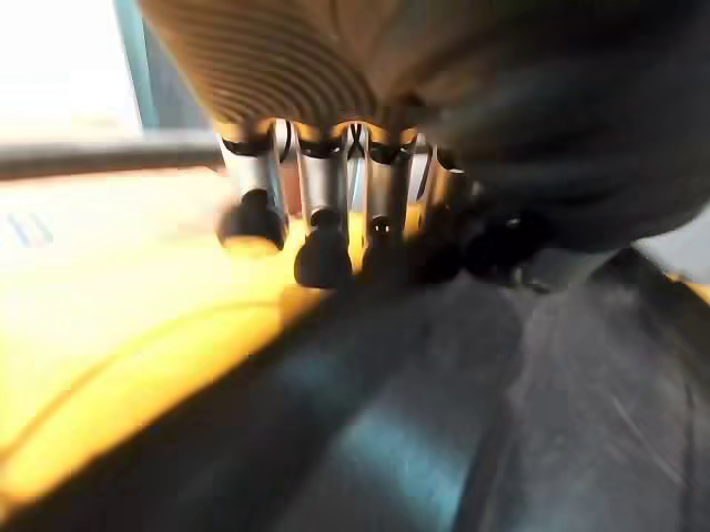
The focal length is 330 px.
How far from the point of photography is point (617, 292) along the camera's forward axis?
0.557 ft

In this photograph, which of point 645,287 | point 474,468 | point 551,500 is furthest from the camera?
point 645,287

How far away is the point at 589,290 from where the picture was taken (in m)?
0.160

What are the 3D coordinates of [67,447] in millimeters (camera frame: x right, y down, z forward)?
(-80, 47, 90)

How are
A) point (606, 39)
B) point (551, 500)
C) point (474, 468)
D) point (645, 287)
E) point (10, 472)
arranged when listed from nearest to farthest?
point (606, 39) < point (10, 472) < point (551, 500) < point (474, 468) < point (645, 287)

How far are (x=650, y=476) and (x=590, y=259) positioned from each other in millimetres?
112

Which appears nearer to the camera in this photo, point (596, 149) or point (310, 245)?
point (596, 149)

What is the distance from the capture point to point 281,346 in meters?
0.092

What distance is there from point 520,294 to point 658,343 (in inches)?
3.46

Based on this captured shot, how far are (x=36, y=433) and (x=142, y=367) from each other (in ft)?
0.108

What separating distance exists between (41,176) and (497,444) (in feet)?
0.672

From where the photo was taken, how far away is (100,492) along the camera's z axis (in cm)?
4.9

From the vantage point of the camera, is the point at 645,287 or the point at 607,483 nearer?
the point at 607,483

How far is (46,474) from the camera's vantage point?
69 mm

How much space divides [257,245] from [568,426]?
16.1 cm

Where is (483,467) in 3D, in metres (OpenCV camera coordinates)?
(0.046, 0.074, 0.127)

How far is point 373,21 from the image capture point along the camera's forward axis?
0.157ft

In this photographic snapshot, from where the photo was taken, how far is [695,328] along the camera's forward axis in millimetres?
203

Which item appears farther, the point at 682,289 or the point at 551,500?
the point at 682,289

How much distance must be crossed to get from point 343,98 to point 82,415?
0.142 meters

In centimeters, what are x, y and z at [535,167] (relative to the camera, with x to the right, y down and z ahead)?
(3.2, -2.0, 6.2)

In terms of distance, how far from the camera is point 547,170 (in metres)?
0.060

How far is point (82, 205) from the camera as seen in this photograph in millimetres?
125
